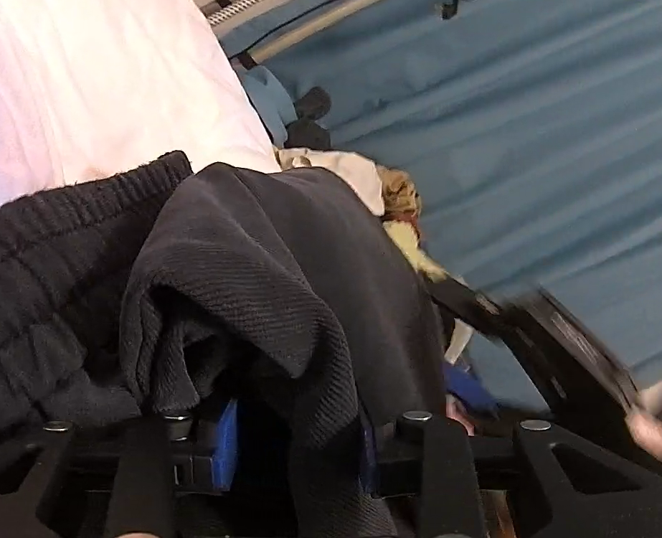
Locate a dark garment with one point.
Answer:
(245,285)

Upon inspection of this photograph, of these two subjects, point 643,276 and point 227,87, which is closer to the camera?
point 227,87

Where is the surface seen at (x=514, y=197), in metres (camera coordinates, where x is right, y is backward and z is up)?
(0.551, -1.538, 0.211)

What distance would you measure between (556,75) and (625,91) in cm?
23.7

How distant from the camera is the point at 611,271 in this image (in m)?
1.62

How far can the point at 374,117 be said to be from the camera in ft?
4.73

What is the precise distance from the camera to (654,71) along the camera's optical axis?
4.349 ft

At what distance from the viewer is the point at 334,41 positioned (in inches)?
52.61

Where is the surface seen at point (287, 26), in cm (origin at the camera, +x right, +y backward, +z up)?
(-8.5, -105.4, 51.1)

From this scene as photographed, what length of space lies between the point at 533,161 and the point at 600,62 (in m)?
0.37

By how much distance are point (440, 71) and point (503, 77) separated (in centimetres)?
17.9

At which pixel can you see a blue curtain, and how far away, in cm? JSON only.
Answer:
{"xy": [624, 128], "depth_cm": 141.4}

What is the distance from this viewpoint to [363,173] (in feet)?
4.03

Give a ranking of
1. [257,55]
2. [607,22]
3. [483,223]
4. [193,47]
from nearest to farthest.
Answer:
[193,47]
[257,55]
[607,22]
[483,223]

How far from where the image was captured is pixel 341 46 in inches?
52.89

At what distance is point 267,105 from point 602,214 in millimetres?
1073

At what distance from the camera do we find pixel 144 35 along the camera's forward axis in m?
0.30

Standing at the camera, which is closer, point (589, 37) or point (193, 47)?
point (193, 47)

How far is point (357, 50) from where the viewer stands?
135.1 centimetres
